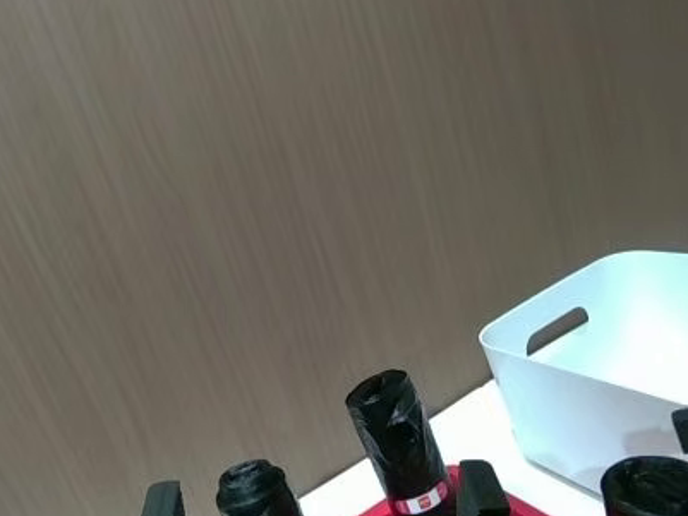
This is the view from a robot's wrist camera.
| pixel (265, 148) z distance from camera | 56 cm |
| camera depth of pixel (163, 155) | 52 cm |
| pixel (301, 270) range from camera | 59 cm |
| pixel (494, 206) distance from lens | 69 cm |
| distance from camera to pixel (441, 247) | 67 cm |
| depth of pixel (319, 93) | 58 cm |
